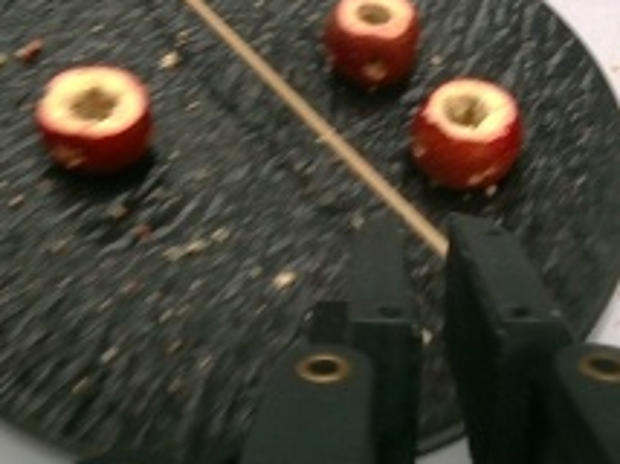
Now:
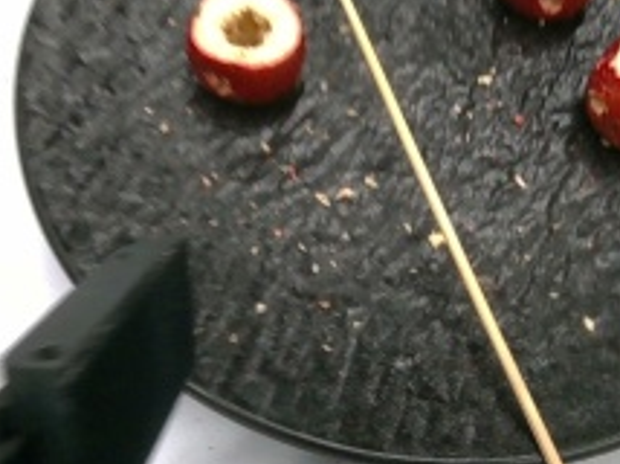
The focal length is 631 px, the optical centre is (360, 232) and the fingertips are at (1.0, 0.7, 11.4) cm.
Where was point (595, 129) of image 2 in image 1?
[422, 171]
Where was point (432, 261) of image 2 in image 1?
[278, 299]
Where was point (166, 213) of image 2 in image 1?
[15, 276]
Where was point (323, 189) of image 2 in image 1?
[172, 245]
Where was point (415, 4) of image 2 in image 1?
[258, 80]
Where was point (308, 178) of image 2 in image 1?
[158, 236]
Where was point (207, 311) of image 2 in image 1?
[52, 364]
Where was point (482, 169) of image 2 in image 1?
[325, 215]
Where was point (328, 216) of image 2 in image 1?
[177, 268]
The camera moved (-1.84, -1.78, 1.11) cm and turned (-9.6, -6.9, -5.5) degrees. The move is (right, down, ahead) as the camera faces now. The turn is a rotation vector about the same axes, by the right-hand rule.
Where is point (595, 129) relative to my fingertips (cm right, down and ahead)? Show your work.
In image 1: (422, 171)
Lens distortion: small
Corrected for the turn = (422, 171) rotated by (9.6, 6.9, 5.5) degrees = (514, 70)
Disparity in x = 514 - 595 = -81 px
Pixels from centre = 514 - 360 = 154 px
Depth = (focal length · move right - pixels from centre · move ahead) / disparity = (631 · (-1.84) - 154 · 1.11) / (-81) = (-1161.04 - 170.94) / (-81) = -1331.98 / (-81) = 16.4 cm
Right of the camera = (x - centre x) · depth / focal length = (595 - 360) · 16.4 / 631 = 6.1 cm
Down from the camera = (y - centre y) · depth / focal length = (129 - 232) · 16.4 / 631 = -2.7 cm
Offset = (right, down, depth) - fingertips = (6.1, -2.7, 16.4) - (1.0, 0.7, 11.4) = (5.1, -3.4, 5.0) cm
Between the fingers? no
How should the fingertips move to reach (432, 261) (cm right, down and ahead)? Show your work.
In image 1: (278, 299)
Lens distortion: small
Corrected for the turn = (278, 299) rotated by (9.6, 6.9, 5.5) degrees = (354, 188)
Disparity in x = 354 - 432 = -78 px
Pixels from centre = 354 - 360 = -6 px
Depth = (focal length · move right - pixels from centre · move ahead) / disparity = (631 · (-1.84) - (-6) · 1.11) / (-78) = (-1161.04 - (-6.66)) / (-78) = -1154.38 / (-78) = 14.8 cm
Right of the camera = (x - centre x) · depth / focal length = (432 - 360) · 14.8 / 631 = 1.7 cm
Down from the camera = (y - centre y) · depth / focal length = (261 - 232) · 14.8 / 631 = 0.7 cm
Offset = (right, down, depth) - fingertips = (1.7, 0.7, 14.8) - (1.0, 0.7, 11.4) = (0.7, 0.0, 3.4) cm
Between the fingers? no
